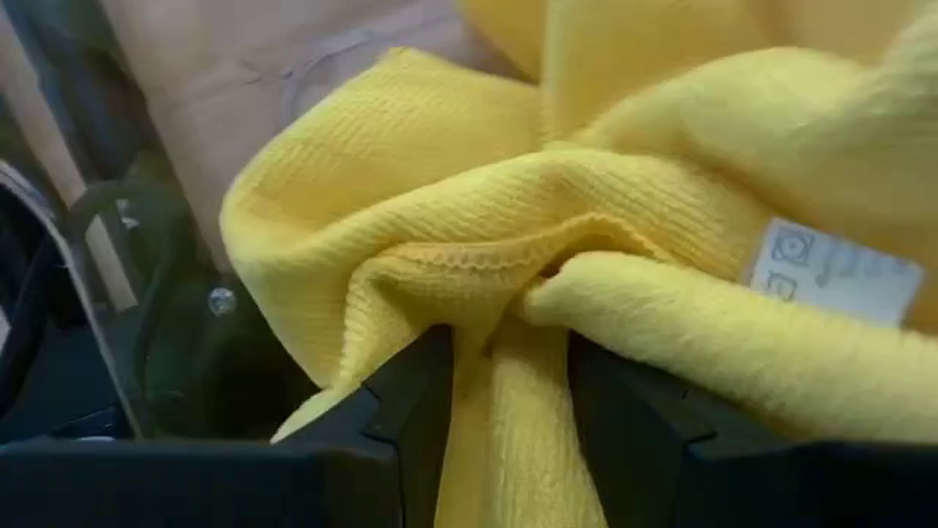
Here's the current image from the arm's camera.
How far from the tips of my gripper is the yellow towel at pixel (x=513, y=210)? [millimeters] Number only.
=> 35
